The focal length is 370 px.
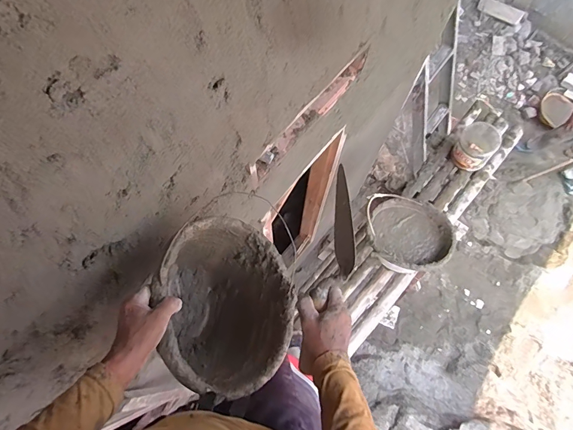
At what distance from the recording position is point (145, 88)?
418mm

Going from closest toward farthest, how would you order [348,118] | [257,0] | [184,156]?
[257,0], [184,156], [348,118]

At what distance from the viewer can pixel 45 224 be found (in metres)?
0.431

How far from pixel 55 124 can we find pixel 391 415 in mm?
2318

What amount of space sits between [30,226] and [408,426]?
2231 millimetres

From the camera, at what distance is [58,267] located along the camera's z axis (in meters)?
0.499

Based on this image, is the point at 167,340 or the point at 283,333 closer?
the point at 167,340

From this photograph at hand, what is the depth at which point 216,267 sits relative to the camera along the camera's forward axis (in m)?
0.772

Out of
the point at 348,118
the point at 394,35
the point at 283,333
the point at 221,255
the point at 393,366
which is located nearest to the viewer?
the point at 283,333

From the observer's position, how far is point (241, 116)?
637 millimetres

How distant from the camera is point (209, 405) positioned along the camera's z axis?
0.546 metres

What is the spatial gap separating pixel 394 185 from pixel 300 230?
102.8cm

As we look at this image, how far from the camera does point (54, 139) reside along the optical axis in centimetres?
36.2

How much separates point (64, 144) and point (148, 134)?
116mm

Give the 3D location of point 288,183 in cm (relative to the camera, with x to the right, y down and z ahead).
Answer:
(0.7, -9.7, 113.2)

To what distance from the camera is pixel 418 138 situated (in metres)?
2.189

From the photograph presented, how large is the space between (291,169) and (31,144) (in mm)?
777

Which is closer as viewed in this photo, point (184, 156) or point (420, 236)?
point (184, 156)

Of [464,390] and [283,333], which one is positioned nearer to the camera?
[283,333]

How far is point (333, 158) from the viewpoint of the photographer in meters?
1.479

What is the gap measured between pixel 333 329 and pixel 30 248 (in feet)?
1.269

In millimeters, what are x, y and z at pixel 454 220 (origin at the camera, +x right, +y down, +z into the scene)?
(649, 22, 1427)

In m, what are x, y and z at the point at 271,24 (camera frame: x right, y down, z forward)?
(-0.022, -0.278, 0.535)
